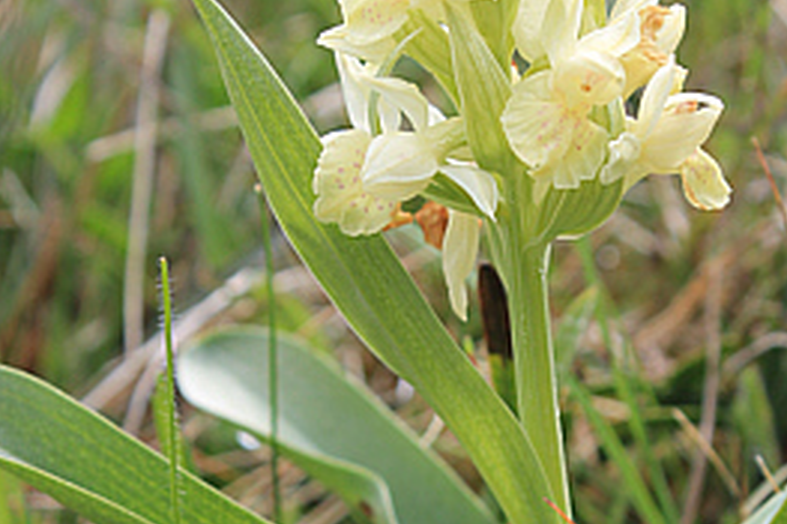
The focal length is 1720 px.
1. does point (303, 381) sit closer to the lens than the broad green leaf at pixel (414, 360) does
Return a boolean.
false
2. Report the depth value at the individual flower at pixel (399, 169). (Unit: cm) Roughly is fine.
21 centimetres
3. Depth of point (411, 1) from the viewer (cm)? Roughly is fine.
21 centimetres
